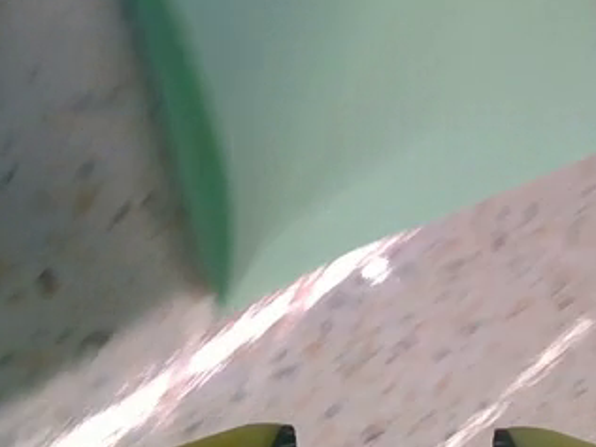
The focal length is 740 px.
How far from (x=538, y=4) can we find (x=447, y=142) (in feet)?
0.113

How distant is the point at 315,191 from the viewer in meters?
0.126

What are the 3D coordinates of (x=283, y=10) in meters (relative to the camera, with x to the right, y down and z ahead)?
(-0.002, -0.034, 0.116)

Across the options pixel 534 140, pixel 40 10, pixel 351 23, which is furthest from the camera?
pixel 534 140

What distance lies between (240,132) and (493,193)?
5.6 centimetres

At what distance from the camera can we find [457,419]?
0.502 feet

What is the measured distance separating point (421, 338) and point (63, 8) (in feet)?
0.285

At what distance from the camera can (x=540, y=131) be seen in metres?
0.147

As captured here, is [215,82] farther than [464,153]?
No

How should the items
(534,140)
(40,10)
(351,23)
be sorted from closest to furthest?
1. (40,10)
2. (351,23)
3. (534,140)

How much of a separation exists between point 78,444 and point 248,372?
0.092 ft

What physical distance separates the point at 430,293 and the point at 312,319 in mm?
26

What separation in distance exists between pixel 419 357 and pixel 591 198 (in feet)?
0.178

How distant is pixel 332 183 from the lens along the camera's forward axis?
0.417 feet

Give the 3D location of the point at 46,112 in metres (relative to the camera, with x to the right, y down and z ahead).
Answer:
(-0.034, -0.015, 0.104)

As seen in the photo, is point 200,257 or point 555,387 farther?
point 555,387

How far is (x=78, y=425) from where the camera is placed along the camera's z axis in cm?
11.6

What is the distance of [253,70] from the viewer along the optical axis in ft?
0.381

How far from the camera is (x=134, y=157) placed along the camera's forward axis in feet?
0.364

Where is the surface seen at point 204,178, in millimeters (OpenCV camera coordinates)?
(-14, -7, 116)

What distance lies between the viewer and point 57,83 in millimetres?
104

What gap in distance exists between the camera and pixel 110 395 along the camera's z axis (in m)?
0.117

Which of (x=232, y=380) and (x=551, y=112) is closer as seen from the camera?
(x=232, y=380)
